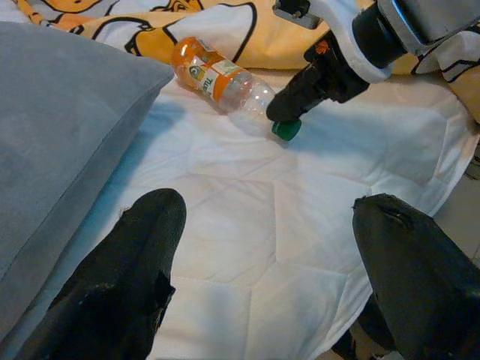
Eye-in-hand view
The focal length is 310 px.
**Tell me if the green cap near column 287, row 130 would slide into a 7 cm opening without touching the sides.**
Yep

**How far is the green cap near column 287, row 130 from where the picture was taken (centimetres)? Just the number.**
32.0

